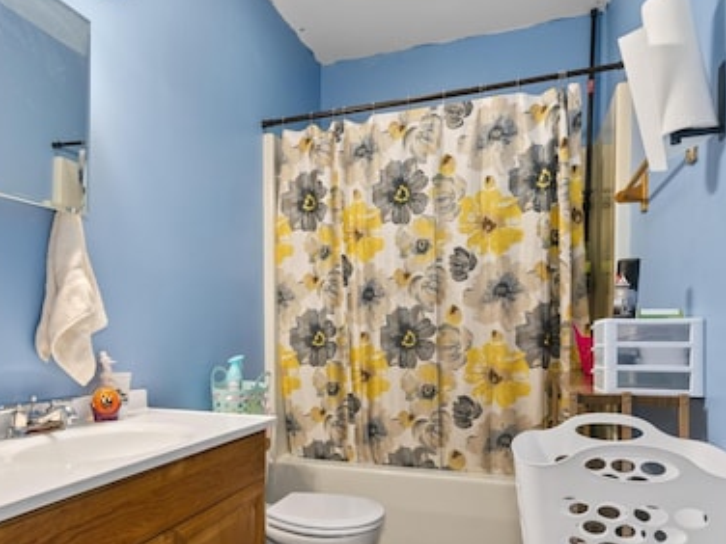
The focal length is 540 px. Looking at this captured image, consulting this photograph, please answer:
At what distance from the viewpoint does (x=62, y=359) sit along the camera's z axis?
4.59ft

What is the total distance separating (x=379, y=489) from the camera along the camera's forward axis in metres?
2.39

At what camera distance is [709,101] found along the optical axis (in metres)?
1.18

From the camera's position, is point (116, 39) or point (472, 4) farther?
point (472, 4)

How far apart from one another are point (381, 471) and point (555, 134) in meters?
1.64

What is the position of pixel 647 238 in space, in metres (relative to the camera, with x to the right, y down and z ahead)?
(0.93, -0.10, 1.91)

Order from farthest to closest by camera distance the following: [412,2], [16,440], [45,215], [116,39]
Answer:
[412,2], [116,39], [45,215], [16,440]

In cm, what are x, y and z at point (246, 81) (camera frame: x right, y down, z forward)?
(-57, -89, 259)

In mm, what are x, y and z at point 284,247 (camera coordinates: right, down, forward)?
(-404, -113, 2698)

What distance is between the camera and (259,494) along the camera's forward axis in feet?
5.17

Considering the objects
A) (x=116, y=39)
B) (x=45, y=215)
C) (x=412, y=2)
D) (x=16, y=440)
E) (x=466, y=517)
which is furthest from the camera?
(x=412, y=2)

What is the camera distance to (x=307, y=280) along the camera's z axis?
8.69ft

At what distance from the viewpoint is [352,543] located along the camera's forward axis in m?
1.78

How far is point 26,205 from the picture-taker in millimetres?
1375

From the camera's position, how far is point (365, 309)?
8.36 ft

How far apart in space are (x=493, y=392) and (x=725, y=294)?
4.31 feet

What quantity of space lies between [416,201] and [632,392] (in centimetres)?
140

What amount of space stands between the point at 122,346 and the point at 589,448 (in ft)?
4.51

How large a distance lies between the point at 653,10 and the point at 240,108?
1.77 meters

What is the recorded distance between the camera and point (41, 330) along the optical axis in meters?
1.37

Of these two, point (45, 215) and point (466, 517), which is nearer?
point (45, 215)

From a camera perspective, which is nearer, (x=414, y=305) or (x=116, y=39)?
(x=116, y=39)

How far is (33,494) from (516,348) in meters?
1.96
